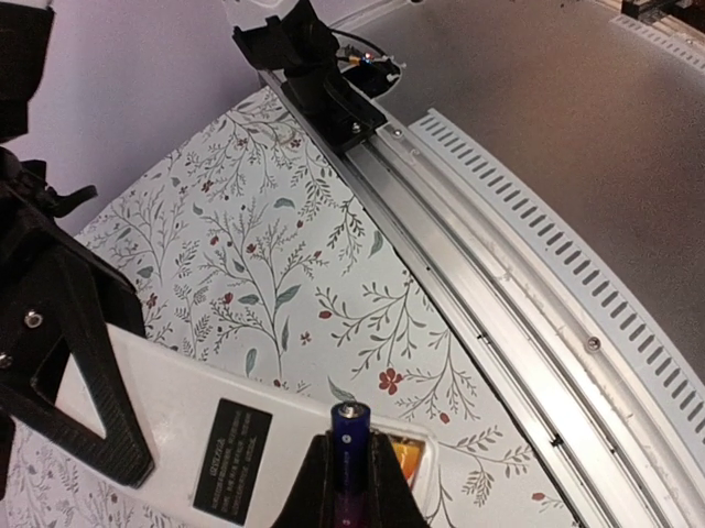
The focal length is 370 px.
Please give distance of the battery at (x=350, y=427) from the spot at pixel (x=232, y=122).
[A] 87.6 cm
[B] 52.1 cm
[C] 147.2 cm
B
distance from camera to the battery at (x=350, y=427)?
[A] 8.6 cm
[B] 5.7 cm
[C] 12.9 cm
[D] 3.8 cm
A
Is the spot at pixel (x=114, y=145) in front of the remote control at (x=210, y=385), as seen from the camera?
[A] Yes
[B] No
B
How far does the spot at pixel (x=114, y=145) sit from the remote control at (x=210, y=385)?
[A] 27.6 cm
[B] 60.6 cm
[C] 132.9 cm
B
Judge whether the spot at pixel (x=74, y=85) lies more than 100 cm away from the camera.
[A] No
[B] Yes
A
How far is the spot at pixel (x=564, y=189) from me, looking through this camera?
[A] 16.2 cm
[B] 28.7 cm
B
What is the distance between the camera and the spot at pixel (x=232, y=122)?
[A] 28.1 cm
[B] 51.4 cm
B
